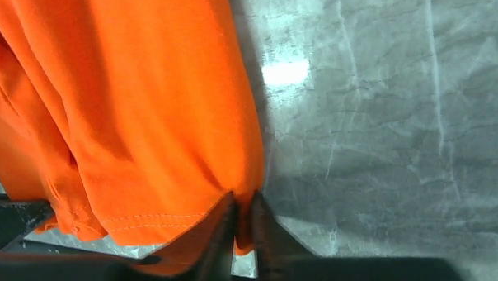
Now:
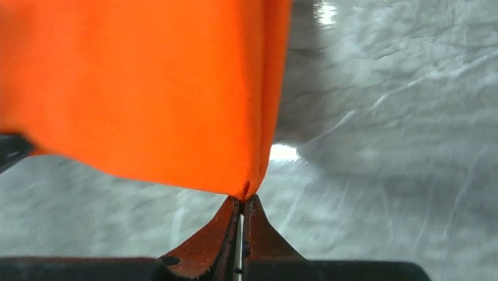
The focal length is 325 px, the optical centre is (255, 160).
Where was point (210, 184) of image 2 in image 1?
moved
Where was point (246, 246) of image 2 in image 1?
on the gripper
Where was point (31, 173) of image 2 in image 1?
out of view
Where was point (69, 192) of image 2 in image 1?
out of view
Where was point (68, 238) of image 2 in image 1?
out of view
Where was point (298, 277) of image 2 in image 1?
on the gripper
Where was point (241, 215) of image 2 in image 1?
on the gripper
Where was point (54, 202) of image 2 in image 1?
out of view
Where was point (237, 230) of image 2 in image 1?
on the gripper
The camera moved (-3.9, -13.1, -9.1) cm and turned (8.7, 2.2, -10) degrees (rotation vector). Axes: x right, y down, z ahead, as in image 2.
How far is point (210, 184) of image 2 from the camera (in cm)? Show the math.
In image 1: it moved, so can't triangulate
Depth: about 16.4 cm
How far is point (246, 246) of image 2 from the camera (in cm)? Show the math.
In image 1: it moves with the camera, so can't triangulate
Depth: about 8.5 cm
